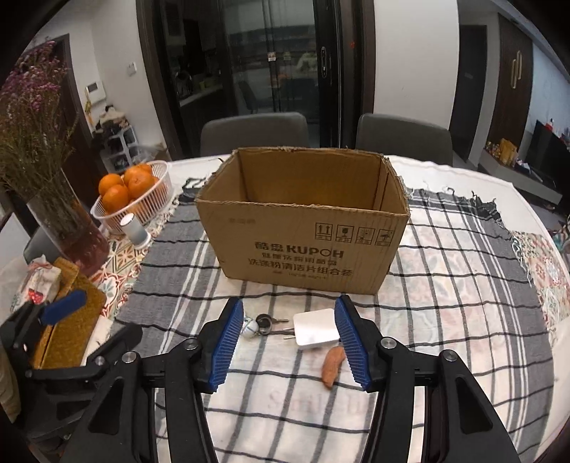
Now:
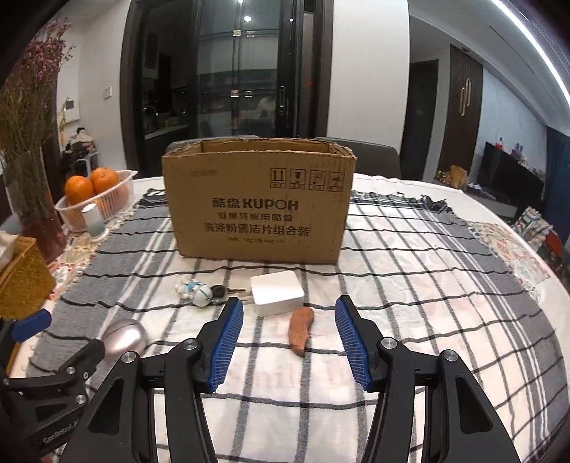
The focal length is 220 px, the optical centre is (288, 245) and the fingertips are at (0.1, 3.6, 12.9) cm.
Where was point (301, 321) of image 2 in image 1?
[334, 359]
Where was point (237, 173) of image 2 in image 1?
[279, 223]
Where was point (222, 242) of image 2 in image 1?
[267, 272]
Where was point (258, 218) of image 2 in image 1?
[302, 260]
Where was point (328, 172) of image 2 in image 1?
[377, 229]
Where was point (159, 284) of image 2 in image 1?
[208, 308]
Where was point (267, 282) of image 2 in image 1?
[307, 321]
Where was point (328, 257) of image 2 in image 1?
[369, 290]
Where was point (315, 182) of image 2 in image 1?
[362, 237]
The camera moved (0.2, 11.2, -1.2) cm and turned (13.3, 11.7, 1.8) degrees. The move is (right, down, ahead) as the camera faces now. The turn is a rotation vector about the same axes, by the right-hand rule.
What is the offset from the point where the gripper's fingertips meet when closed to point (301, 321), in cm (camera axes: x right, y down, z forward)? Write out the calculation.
Match in image 1: (334, 359)
Lens distortion: too large to triangulate
Depth by eye ≈ 21.6 cm
Right of the camera ≈ 1.4 cm
Down from the camera ≈ 7.8 cm
Offset = (right, down, depth) - fingertips = (1.4, 7.8, 21.6) - (0.1, 3.6, 12.9) = (1.3, 4.2, 8.7) cm
If I closed now, would that point be between the fingertips? no
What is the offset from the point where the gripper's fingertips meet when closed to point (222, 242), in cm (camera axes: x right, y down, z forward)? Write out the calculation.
Match in image 1: (267, 272)
Lens distortion: small
Without the rotation = (267, 272) rotated by (-13.3, -11.7, -1.8) degrees = (219, 330)
Disparity in y = 330 - 242 = 88 px
Pixels from centre = 330 - 245 = 85 px
Depth = (focal length × move down - pixels from centre × move ahead) / disparity = (220 × 11.2 - 85 × (-1.2)) / 88 = (2464 - (-102)) / 88 = 2566 / 88 = 29.2 cm
Right of the camera ≈ -8.9 cm
Down from the camera ≈ -0.4 cm
Offset = (right, down, depth) - fingertips = (-8.9, -0.4, 29.2) - (0.1, 3.6, 12.9) = (-9.0, -4.0, 16.3) cm
If I closed now, would that point be between the fingertips? no
